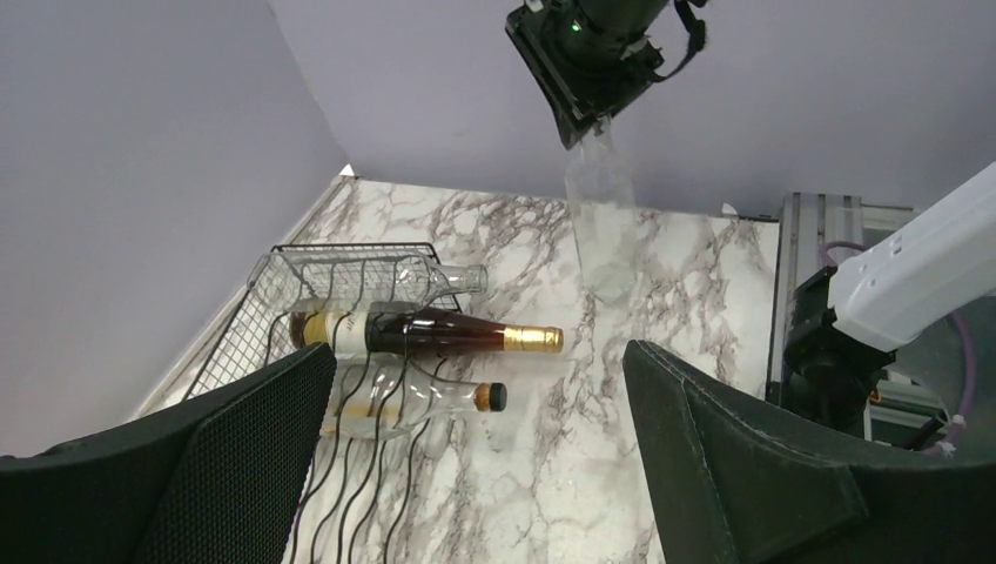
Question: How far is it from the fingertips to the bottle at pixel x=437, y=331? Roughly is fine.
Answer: The distance from the fingertips to the bottle at pixel x=437, y=331 is 43 cm.

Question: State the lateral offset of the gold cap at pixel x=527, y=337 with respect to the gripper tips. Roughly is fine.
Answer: The side offset from the fingertips to the gold cap at pixel x=527, y=337 works out to 4 cm to the right.

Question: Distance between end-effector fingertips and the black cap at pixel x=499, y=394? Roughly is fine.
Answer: From the fingertips, the distance to the black cap at pixel x=499, y=394 comes to 36 cm.

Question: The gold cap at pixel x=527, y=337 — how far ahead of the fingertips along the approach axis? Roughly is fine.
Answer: The fingertips would come level with the gold cap at pixel x=527, y=337 after a forward move of 24 cm.

